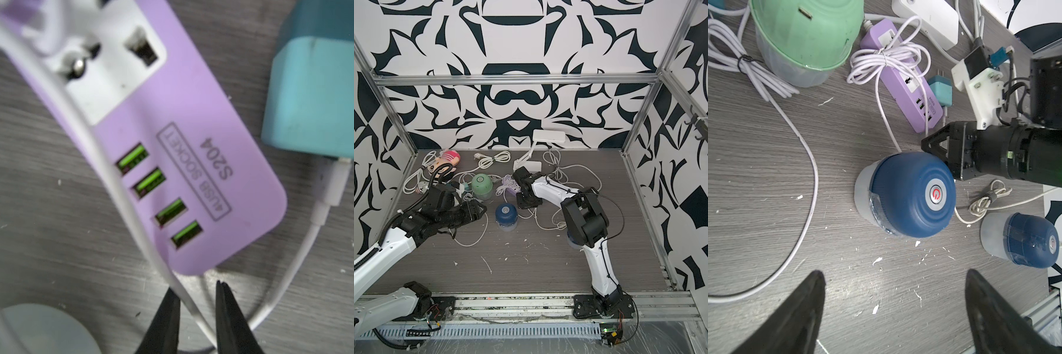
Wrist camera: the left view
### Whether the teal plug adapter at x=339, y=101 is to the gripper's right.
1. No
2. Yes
2

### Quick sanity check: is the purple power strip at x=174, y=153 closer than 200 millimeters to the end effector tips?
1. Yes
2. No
1

